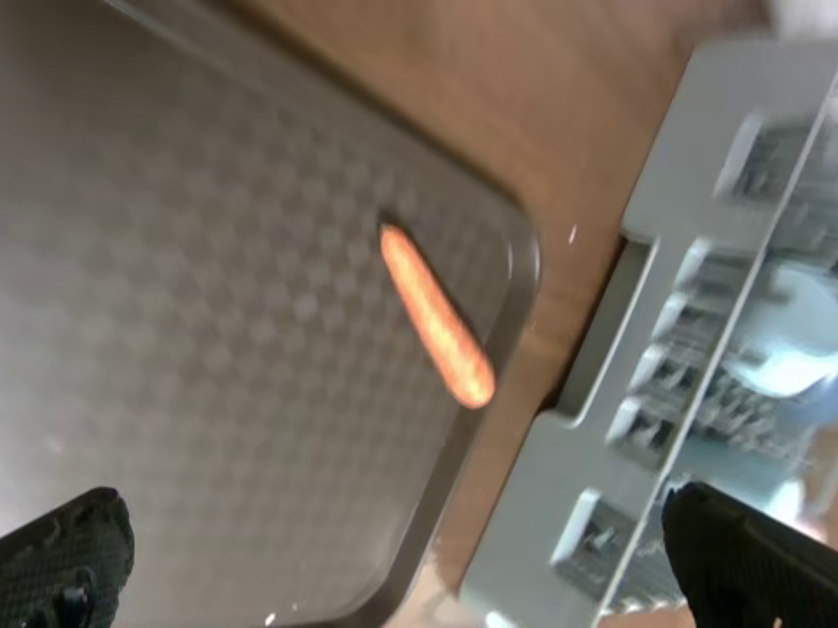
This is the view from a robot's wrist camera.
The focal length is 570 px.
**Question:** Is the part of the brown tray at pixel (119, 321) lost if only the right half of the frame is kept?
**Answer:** yes

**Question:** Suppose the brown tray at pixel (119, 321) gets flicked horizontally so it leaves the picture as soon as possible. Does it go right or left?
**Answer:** left

